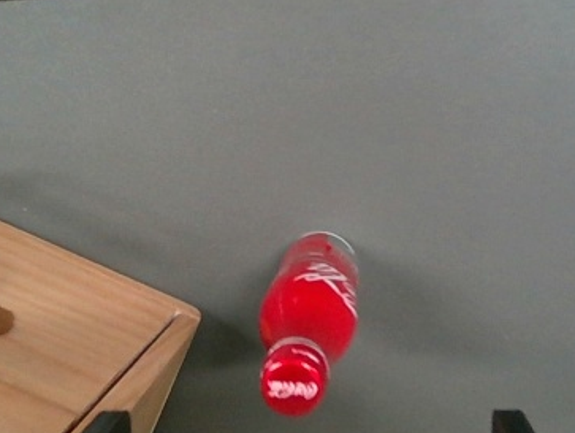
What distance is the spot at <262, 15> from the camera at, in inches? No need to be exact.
16in
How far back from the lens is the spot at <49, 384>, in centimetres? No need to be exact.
29cm
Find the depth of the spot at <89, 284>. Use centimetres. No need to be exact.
40cm
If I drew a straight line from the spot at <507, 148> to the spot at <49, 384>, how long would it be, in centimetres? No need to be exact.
31cm
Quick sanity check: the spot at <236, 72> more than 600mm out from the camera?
Nope
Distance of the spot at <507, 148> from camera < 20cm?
Nope
